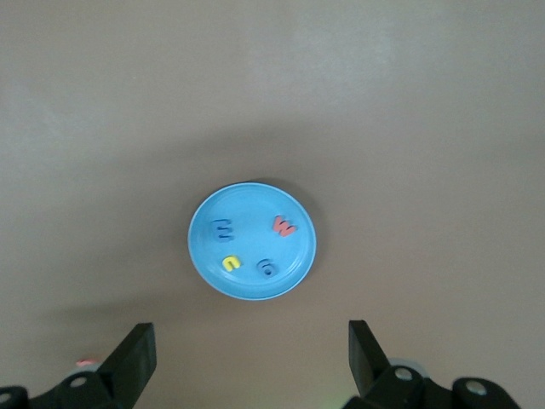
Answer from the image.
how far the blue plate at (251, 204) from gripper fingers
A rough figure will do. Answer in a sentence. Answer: From the fingertips, the distance to the blue plate at (251, 204) comes to 14 inches.
